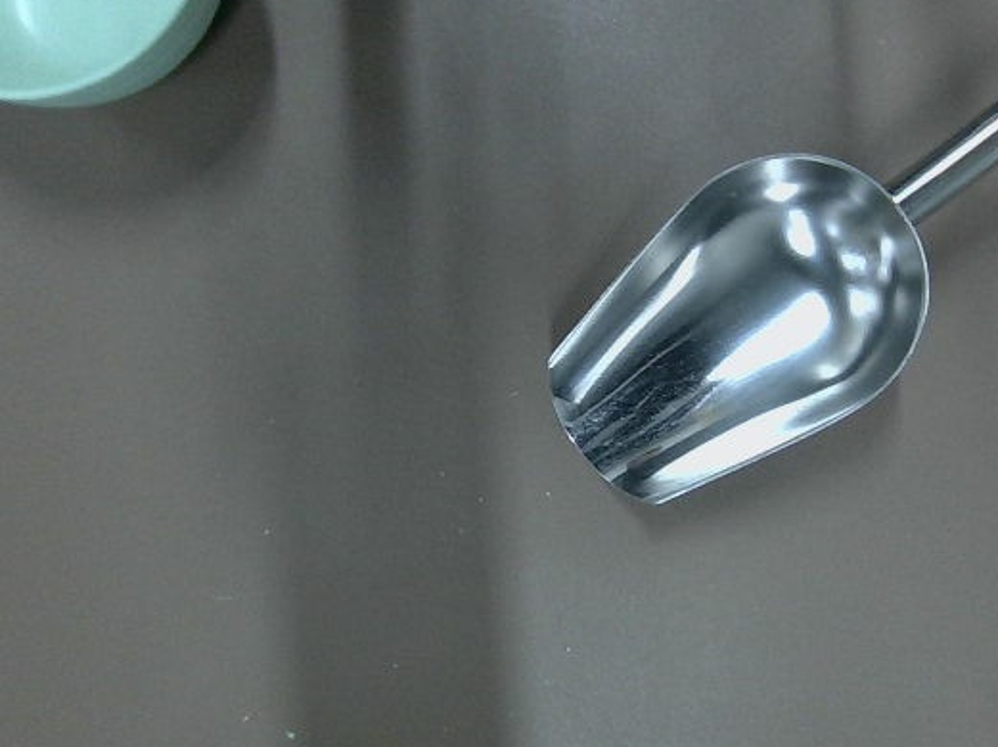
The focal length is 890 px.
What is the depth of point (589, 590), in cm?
35.7
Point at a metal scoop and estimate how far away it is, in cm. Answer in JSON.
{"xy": [772, 309], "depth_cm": 33.4}
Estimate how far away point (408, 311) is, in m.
0.357
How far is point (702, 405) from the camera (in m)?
0.338
